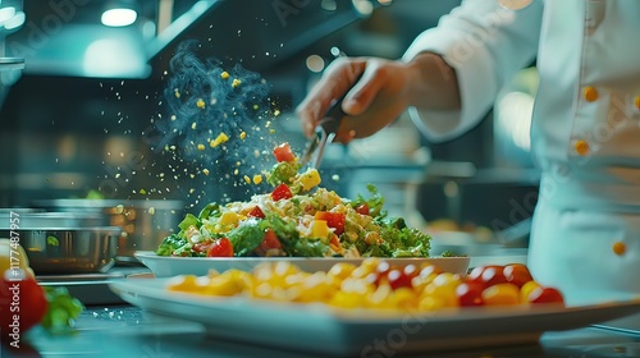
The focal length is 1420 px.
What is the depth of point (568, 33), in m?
1.56
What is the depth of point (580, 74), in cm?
152.4
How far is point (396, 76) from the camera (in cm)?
149.3
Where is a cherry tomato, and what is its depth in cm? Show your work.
Location: (545, 295)
Opposite edges: (529, 295), (563, 298)
Size in pixels = sqrt((563 - 529)^2 + (298 - 295)^2) = 34 px
Real size: about 2.6 cm
Depth = focal length * real size / size in pixels = 1420 * 2.6 / 34 = 108.6 cm
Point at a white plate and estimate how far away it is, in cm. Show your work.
Location: (247, 264)
Opposite edges: (140, 261), (467, 264)
Size in pixels = sqrt((467 - 140)^2 + (264 - 261)^2) = 327 px
Real size: about 28.2 cm
Depth = focal length * real size / size in pixels = 1420 * 28.2 / 327 = 122.5 cm
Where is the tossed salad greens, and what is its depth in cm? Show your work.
Location: (297, 223)
Opposite edges: (182, 223), (430, 238)
Size in pixels = sqrt((430 - 182)^2 + (238 - 223)^2) = 248 px
Real size: about 23.8 cm
Depth = focal length * real size / size in pixels = 1420 * 23.8 / 248 = 136.3 cm
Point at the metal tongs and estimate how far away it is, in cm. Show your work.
Location: (323, 136)
Opposite edges: (304, 166), (344, 96)
Size in pixels = sqrt((344 - 304)^2 + (166 - 96)^2) = 81 px
Real size: about 8.3 cm
Depth = focal length * real size / size in pixels = 1420 * 8.3 / 81 = 145.5 cm
